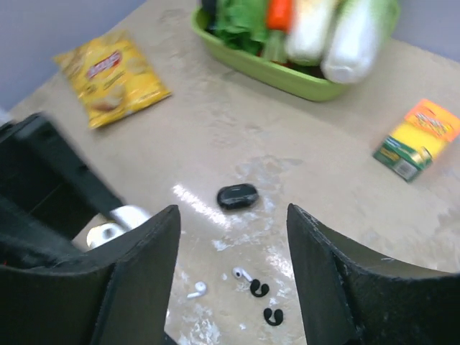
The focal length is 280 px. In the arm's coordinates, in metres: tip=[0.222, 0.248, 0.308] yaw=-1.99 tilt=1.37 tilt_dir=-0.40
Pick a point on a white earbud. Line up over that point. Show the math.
White earbud: at (200, 287)
Where the gripper would land: (254, 284)
Offset right in the picture ≈ -0.080 m
Offset up in the picture ≈ -0.002 m
Picture right, in the arm's axes = (cos(yaw), sin(yaw)) = (cos(-1.99), sin(-1.99)) = (-0.407, -0.913)
Picture up, in the arm's axes = (-sin(yaw), cos(yaw)) = (0.913, -0.407)
Move = offset right × picture right + offset up × picture up = -0.080 × (-0.407, -0.913) + (-0.002) × (0.913, -0.407) = (0.031, 0.074) m
Goal = tip + move = (0.222, 0.248) + (0.031, 0.074) = (0.253, 0.322) m
Length of the move = √(0.031² + 0.074²) = 0.080 m
Lined up to begin with (within 0.02 m)? 0.080 ≥ 0.02, so no
